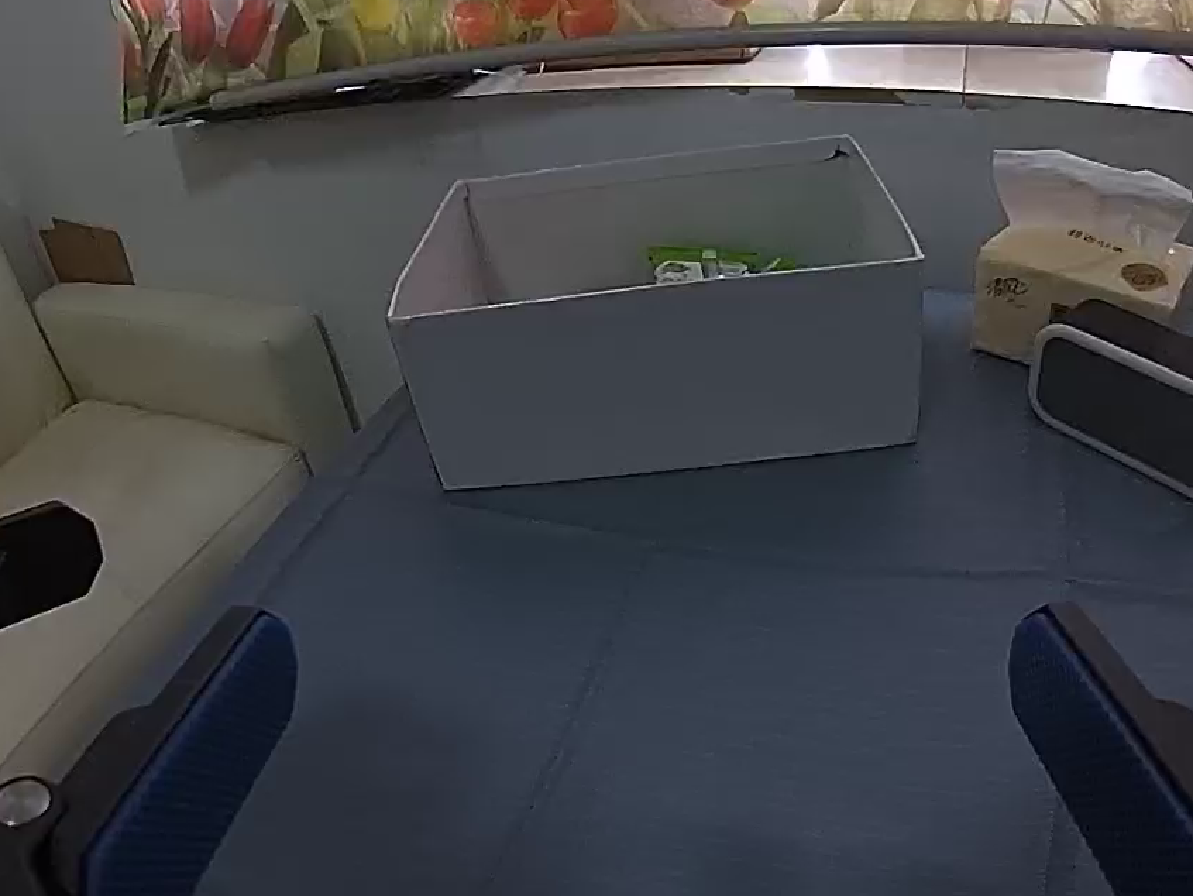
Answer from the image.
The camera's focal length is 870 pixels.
* **blue table (x, y):** (732, 731)
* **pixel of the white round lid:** Not visible
* **dark speaker (x, y):** (1148, 400)
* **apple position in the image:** No apple visible
* **tissue pack position in the image:** (1085, 280)
* **camera-to-cream sofa distance (millimeters):** 1144
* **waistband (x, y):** Not visible
